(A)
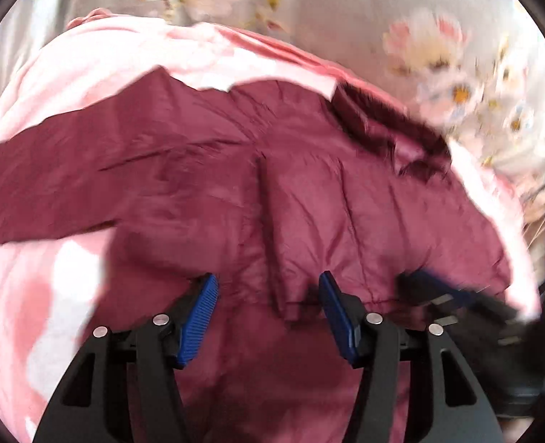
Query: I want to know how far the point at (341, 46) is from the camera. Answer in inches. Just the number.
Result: 12.3
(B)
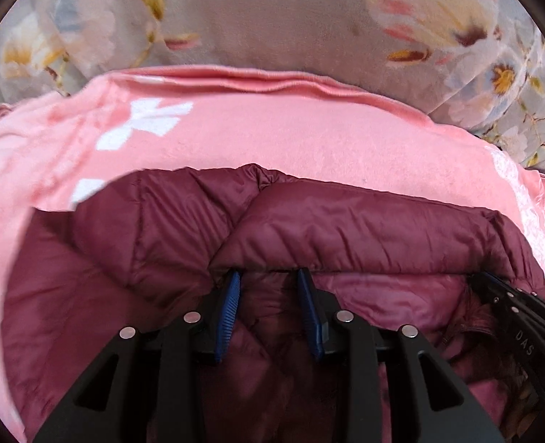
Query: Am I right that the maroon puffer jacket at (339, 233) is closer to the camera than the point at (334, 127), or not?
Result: yep
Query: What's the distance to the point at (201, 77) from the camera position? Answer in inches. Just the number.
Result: 8.3
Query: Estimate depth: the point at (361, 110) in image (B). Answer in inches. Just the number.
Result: 8.7
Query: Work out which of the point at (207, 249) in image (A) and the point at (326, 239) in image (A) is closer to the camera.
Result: point at (207, 249) in image (A)
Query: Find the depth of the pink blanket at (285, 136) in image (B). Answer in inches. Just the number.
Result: 7.3
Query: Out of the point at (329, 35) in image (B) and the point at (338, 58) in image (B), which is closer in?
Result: point at (329, 35) in image (B)
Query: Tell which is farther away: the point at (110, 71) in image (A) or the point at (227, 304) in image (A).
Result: point at (110, 71) in image (A)
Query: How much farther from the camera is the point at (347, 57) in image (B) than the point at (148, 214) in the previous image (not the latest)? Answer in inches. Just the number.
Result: 2.7
